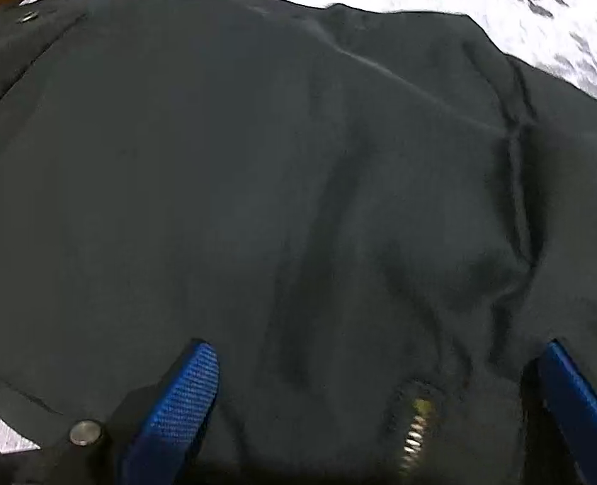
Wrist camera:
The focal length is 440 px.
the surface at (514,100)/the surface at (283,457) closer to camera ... the surface at (283,457)
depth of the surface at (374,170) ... 5.7 in
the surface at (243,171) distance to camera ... 5.8 in
